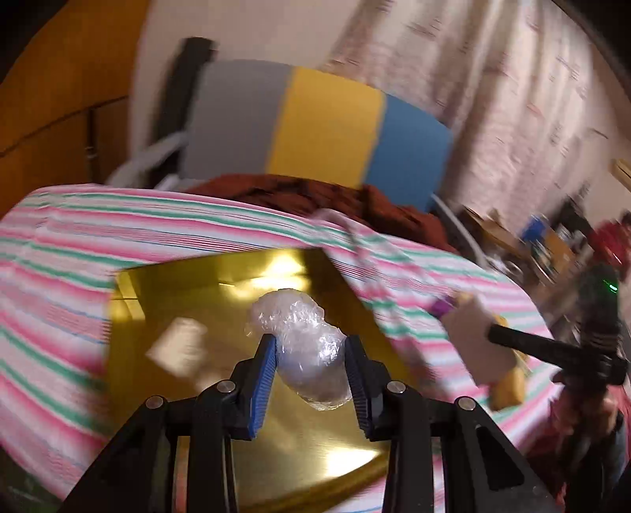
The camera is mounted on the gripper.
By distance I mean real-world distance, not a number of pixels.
Operator: How far is the spot at pixel (454, 300) away from the spot at pixel (378, 264)? Roughly is fine. Say it as you would aloud.
Robot: sixteen centimetres
Operator: How far is the spot at pixel (361, 109) away from the spot at pixel (360, 373)? Roughly is fine. Say it as you would aloud.
Robot: ninety-eight centimetres
Operator: If you stretched a string from the spot at pixel (288, 274) straight to the spot at pixel (439, 184), how long would it be? Roughly is fine. Say it as you would aloud.
Robot: one hundred five centimetres
Operator: If you measured from the camera, would the spot at pixel (439, 184) or the spot at pixel (288, 274) be closer?
Robot: the spot at pixel (288, 274)
Operator: distance from camera to the spot at pixel (417, 366)? Roughly is fine. Say it as you would aloud.
Robot: twenty-eight centimetres
Operator: Say how much deeper the spot at pixel (454, 300) sits than the spot at pixel (360, 373). Roughly is fine. Say it as you would aloud.
Robot: thirty centimetres
Operator: Between the spot at pixel (361, 109) and the spot at pixel (378, 264), which is further from where the shot was taken?
Robot: the spot at pixel (361, 109)
